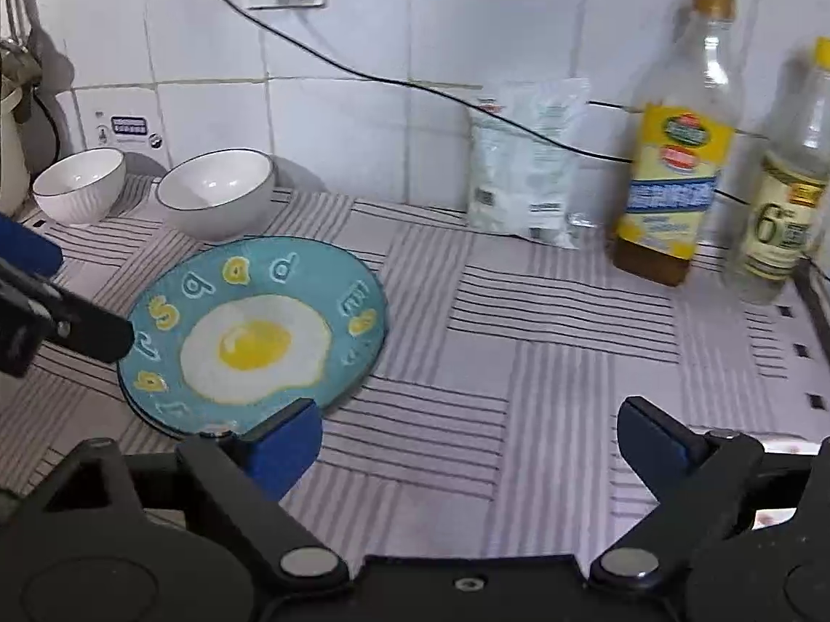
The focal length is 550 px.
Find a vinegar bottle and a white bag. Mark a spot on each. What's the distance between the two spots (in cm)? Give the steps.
Vinegar bottle: pixel (793, 188), depth ≈ 38.2 cm
White bag: pixel (527, 164), depth ≈ 45.5 cm
Gap in the image plane ≈ 21.6 cm
Depth gap = 45.5 − 38.2 = 7.3 cm
Distance = √(gap in the image plane² + depth gap²) = √(21.6² + 7.3²) = 22.8 cm
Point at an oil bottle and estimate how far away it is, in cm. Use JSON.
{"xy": [679, 164], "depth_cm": 40.4}
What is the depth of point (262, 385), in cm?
34.0
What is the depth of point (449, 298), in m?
0.439
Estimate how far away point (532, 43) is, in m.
0.439
